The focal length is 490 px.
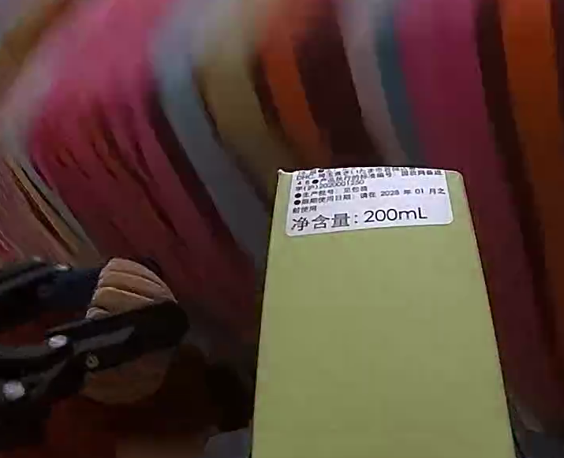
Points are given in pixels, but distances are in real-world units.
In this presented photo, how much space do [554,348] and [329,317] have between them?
189 mm

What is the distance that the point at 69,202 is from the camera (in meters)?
0.380

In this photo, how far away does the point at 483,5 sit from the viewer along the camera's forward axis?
145 millimetres

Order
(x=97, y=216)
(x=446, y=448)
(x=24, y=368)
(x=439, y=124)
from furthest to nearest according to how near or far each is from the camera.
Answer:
(x=97, y=216)
(x=439, y=124)
(x=24, y=368)
(x=446, y=448)

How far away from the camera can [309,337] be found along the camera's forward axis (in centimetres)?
9.5

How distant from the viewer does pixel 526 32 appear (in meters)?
0.135

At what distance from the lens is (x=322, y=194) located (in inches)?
4.74

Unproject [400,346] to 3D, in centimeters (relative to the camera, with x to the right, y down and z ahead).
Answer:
(2.2, 2.3, 8.9)

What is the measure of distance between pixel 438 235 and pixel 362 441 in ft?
0.163

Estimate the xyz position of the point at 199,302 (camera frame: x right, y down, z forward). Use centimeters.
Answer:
(-7.1, 6.1, 40.4)

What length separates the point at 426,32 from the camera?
0.515 feet

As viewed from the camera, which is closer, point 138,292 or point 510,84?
point 510,84

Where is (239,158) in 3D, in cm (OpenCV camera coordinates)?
(-2.3, -3.7, 24.9)

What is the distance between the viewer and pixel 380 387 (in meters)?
0.084

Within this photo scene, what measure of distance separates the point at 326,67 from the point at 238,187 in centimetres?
9.6

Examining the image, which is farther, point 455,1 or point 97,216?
point 97,216

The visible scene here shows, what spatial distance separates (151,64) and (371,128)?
0.160 meters

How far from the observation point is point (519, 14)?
136mm

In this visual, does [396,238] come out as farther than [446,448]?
Yes

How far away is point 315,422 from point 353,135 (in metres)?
0.141

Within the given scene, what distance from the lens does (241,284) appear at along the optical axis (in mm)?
330

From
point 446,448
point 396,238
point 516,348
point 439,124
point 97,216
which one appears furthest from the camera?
point 97,216

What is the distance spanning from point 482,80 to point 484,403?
0.117 m
